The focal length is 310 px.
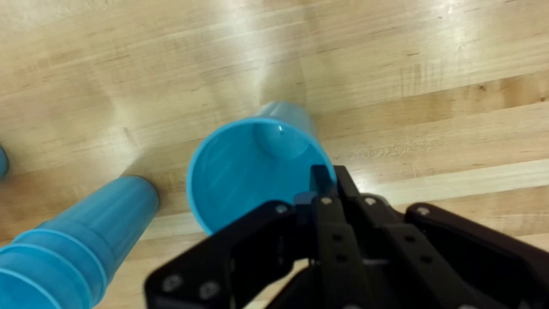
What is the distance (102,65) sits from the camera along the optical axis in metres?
0.293

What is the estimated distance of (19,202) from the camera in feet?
1.194

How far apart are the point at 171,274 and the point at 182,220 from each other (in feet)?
0.903

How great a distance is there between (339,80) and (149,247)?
0.926 feet

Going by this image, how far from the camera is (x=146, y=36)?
279 mm

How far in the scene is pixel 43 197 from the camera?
35.7cm

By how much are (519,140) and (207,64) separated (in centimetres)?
28.1

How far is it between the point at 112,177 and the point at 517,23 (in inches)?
15.44

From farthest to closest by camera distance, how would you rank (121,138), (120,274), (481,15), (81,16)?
1. (120,274)
2. (121,138)
3. (81,16)
4. (481,15)

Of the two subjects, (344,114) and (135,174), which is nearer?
(344,114)

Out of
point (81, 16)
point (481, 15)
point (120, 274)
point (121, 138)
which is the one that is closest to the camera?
point (481, 15)

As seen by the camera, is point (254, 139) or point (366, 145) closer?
point (254, 139)

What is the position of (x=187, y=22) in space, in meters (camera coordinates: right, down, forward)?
(-0.075, -0.114, 0.271)

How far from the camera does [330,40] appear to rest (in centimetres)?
26.1

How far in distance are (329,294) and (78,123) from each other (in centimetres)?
33.0

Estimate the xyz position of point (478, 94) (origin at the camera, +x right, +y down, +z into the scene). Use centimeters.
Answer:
(17.0, -5.1, 26.3)

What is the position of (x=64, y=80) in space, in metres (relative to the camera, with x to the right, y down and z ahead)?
(-0.203, -0.071, 0.303)

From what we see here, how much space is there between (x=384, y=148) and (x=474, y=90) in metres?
0.086

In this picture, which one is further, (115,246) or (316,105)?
(316,105)

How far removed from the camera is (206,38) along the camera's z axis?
274 millimetres

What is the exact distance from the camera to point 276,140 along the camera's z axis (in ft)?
0.868

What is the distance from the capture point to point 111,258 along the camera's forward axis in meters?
0.239

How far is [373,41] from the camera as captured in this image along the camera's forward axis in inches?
10.15
